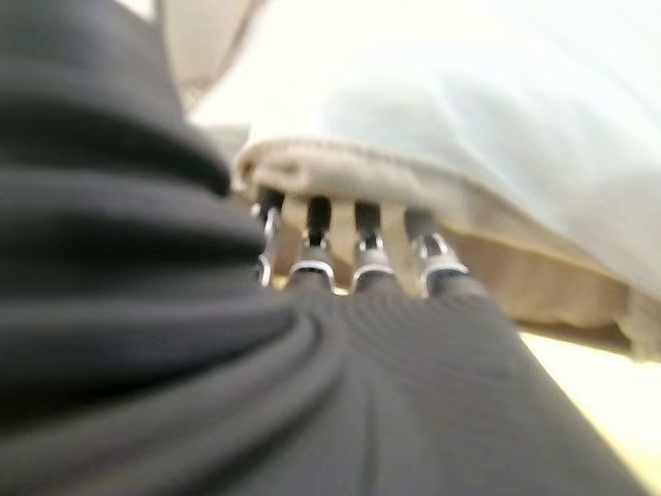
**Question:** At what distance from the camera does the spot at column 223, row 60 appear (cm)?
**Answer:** Roughly 48.6 centimetres from the viewpoint.

